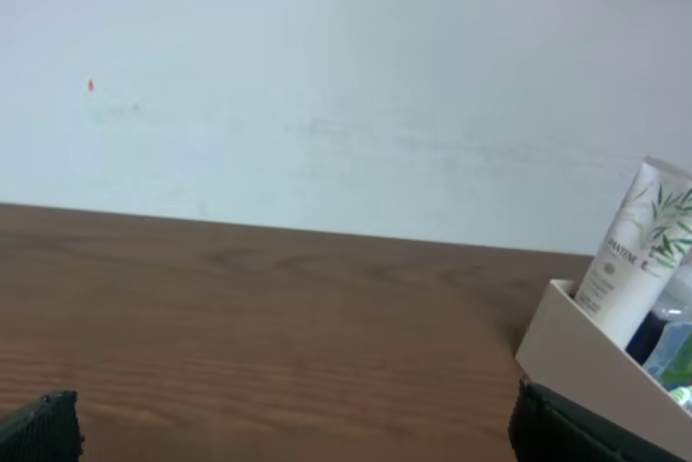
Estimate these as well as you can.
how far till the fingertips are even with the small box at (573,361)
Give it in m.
0.219 m
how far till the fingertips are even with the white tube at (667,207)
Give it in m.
0.231 m
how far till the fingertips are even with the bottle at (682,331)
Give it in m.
0.230 m
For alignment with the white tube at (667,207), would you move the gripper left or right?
right
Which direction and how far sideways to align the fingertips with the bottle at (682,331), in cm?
right: 32.2 cm
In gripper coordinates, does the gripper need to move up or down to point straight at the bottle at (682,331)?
down
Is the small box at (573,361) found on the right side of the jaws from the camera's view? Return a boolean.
true
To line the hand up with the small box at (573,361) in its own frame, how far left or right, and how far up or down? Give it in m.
right: 0.233 m, down: 0.170 m
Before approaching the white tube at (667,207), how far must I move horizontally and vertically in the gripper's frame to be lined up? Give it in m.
right: 0.271 m, down: 0.042 m
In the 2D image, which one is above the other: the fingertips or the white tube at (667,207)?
the white tube at (667,207)
